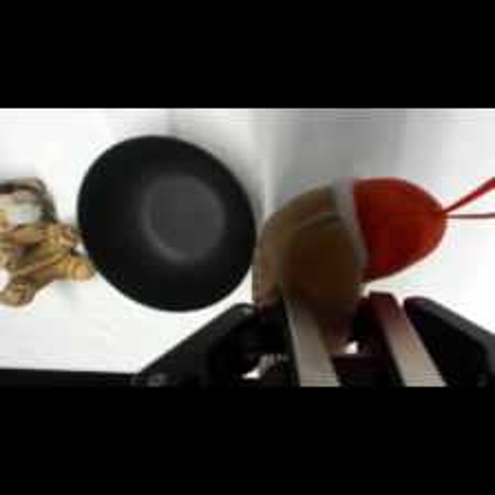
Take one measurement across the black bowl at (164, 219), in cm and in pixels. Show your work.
Actual size ≈ 17.3 cm
Opposite edges: (166, 138), (166, 308)
Apparent size = 308 - 138 = 170 px
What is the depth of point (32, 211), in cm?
28.4
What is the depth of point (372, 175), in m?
0.269
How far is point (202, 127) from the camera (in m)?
0.268
